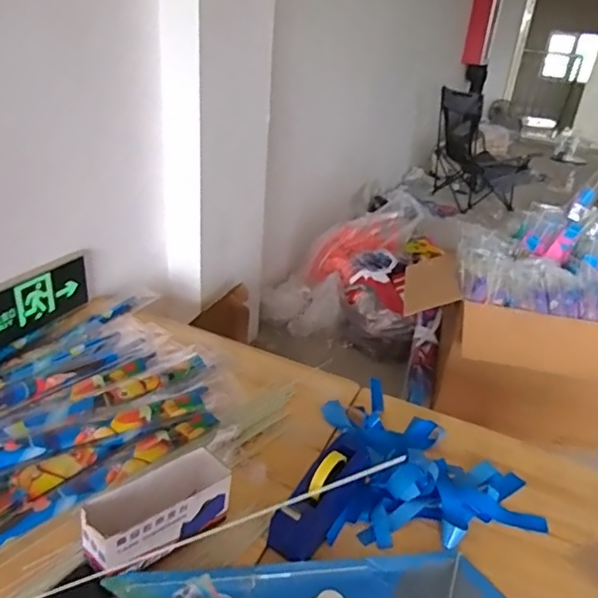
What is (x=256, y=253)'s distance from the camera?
250.5cm

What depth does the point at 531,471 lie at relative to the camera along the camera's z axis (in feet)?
3.556

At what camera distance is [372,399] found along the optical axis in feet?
4.073

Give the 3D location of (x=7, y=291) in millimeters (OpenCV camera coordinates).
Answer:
(-744, -20, 1358)

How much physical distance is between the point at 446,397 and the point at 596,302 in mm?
644

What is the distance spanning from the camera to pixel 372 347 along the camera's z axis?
8.642 ft

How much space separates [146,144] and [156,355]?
1026 mm

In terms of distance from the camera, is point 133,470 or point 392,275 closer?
point 133,470

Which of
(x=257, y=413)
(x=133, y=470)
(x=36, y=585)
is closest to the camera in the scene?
(x=36, y=585)

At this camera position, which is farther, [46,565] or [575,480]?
[575,480]

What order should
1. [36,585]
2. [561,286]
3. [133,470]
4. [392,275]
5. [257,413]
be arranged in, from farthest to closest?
[392,275]
[561,286]
[257,413]
[133,470]
[36,585]

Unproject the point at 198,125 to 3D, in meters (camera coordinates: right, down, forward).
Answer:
(-0.360, -0.620, 1.896)

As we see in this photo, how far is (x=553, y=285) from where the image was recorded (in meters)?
1.744

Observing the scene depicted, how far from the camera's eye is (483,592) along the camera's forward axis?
828 mm

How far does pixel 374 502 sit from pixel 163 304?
4.071ft

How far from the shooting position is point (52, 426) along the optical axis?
0.974 meters

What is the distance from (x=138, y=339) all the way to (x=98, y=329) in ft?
0.526

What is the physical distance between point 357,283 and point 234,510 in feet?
6.001

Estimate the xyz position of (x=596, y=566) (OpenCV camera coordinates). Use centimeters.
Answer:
(50.0, 45.0, 89.5)

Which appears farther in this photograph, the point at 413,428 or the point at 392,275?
the point at 392,275

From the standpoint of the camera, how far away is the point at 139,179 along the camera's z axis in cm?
203.7

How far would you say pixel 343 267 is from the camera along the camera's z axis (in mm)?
2954

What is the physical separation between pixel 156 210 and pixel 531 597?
5.925 ft
